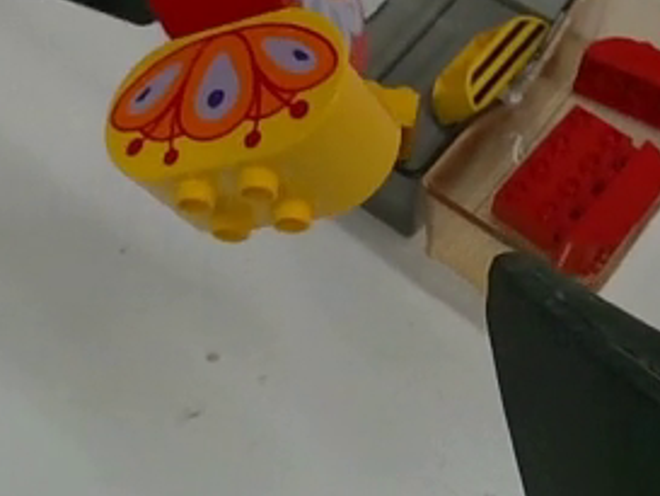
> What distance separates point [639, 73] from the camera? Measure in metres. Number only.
0.444
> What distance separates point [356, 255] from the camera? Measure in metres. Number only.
0.447
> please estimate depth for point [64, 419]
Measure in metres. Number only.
0.418
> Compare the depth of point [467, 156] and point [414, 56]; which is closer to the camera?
point [467, 156]
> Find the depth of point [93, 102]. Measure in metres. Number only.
0.491
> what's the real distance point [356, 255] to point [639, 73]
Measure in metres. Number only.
0.154
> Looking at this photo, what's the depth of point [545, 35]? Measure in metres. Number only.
0.437
